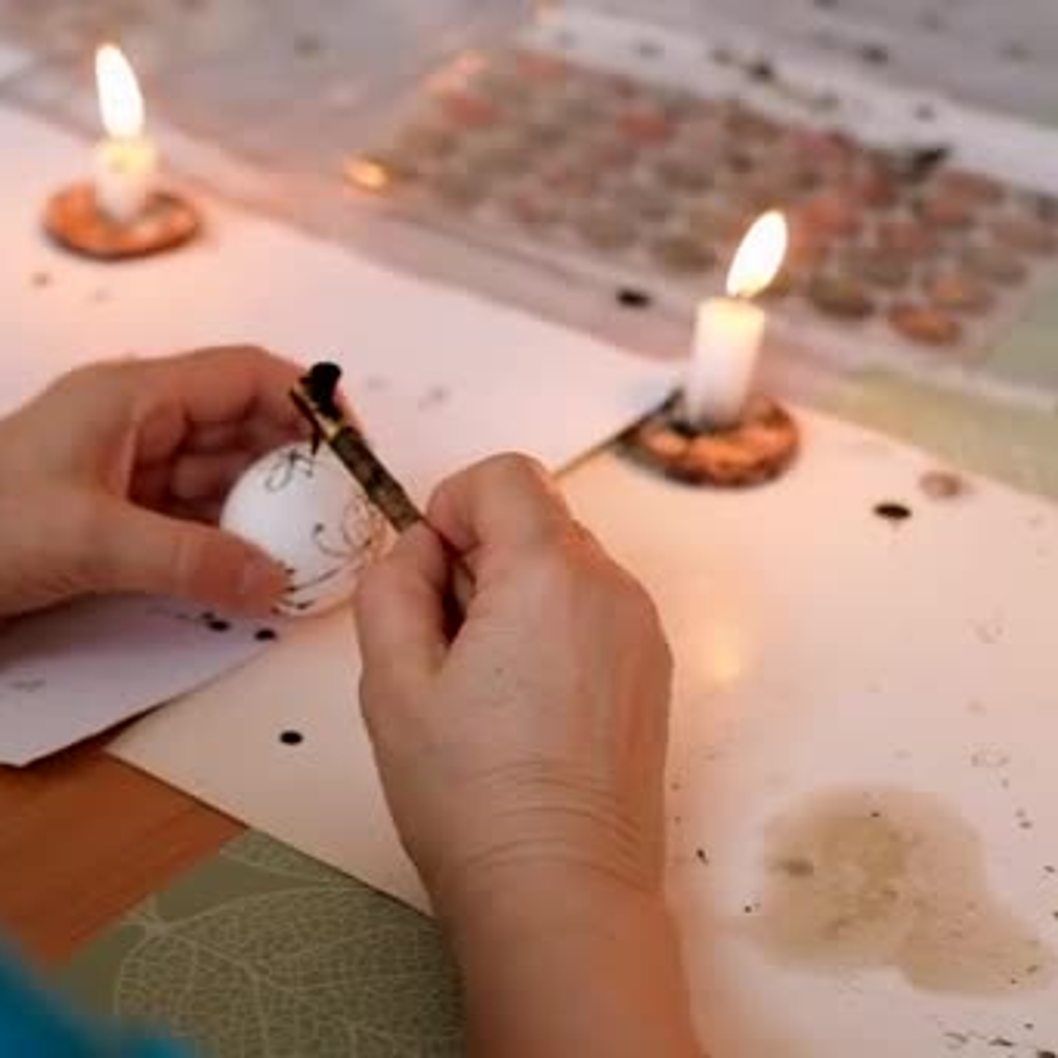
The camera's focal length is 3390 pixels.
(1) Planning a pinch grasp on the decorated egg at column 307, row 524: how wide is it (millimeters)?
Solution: 39 millimetres.
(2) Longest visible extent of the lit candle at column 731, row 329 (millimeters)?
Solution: 59 millimetres.
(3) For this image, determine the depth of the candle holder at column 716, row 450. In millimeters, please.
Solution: 883 millimetres.
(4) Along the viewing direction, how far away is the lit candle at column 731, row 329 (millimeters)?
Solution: 878 millimetres.
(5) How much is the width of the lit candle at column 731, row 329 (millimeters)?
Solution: 18 millimetres.
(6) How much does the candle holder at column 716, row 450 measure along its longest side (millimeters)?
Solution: 47 millimetres.
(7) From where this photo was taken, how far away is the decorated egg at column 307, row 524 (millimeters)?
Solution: 812 millimetres.
